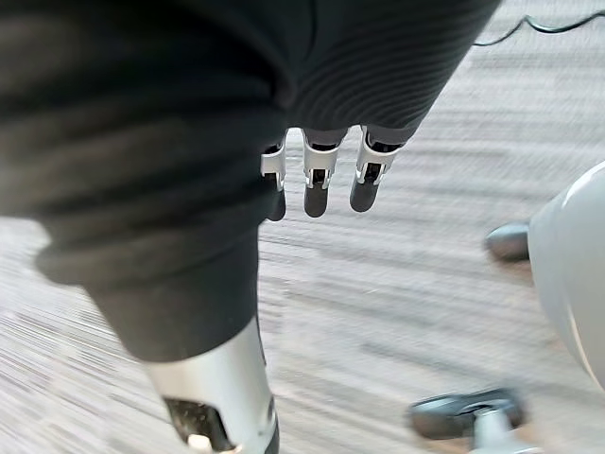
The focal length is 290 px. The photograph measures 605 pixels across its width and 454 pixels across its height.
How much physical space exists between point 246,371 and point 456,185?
0.55 meters

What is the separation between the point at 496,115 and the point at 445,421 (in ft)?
1.76

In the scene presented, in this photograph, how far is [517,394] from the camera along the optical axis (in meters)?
0.46

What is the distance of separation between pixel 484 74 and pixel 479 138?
0.12 metres

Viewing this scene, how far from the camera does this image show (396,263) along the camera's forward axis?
1.761ft

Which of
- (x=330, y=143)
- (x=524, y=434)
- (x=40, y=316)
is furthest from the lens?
(x=40, y=316)

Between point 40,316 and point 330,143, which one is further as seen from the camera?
point 40,316

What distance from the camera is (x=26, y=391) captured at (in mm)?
983

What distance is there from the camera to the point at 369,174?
155mm

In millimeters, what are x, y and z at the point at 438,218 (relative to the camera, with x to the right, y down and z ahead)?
(258, -38, 519)

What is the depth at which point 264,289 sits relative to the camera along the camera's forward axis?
63.0 cm

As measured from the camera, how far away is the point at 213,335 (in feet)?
0.20

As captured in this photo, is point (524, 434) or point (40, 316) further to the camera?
point (40, 316)

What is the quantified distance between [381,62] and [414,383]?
571mm

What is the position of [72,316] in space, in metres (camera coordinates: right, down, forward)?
(-0.714, 0.247, 0.896)

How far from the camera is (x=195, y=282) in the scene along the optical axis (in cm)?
6.0

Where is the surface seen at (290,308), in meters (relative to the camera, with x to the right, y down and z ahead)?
(-0.012, 0.149, 0.603)

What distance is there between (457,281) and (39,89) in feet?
1.86

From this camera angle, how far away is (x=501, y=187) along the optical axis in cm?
48.7

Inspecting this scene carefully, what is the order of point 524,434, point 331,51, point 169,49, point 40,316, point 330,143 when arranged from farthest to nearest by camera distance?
point 40,316 → point 524,434 → point 330,143 → point 331,51 → point 169,49

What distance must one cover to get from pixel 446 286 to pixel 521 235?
14.2 centimetres

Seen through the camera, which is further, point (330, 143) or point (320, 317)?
point (320, 317)

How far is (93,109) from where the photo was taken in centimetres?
4.3
